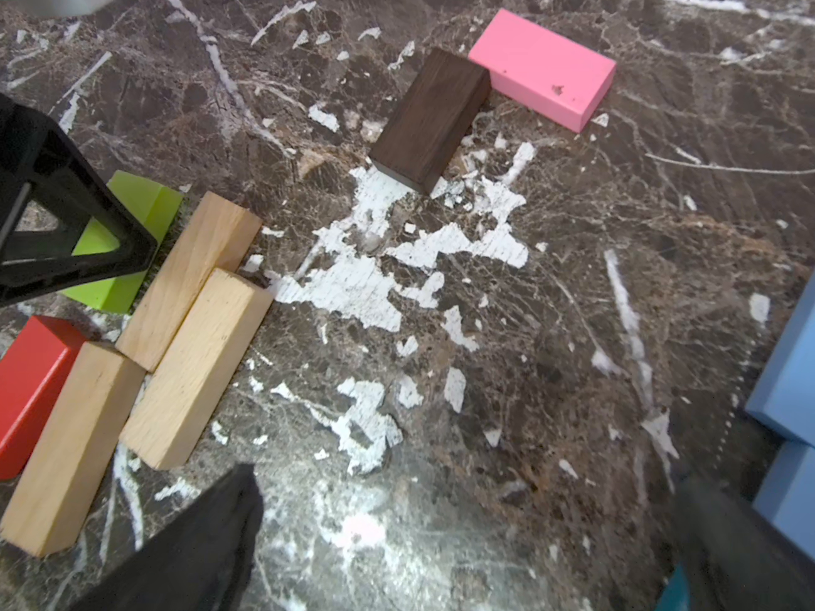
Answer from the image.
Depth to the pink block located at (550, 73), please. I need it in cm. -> 18.5 cm.
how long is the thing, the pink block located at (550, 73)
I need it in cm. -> 6.2 cm.
